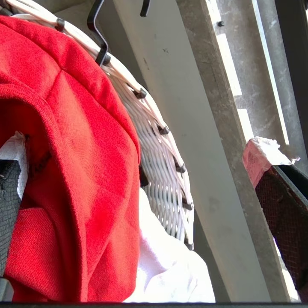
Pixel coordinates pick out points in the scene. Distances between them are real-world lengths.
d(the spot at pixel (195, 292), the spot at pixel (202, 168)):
29.4 centimetres.
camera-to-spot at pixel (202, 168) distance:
53.1 centimetres.
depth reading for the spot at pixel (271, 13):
37.2 centimetres.
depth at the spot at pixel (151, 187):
31.3 centimetres.
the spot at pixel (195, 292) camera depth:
25.9 centimetres.
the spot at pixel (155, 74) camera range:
46.8 centimetres.
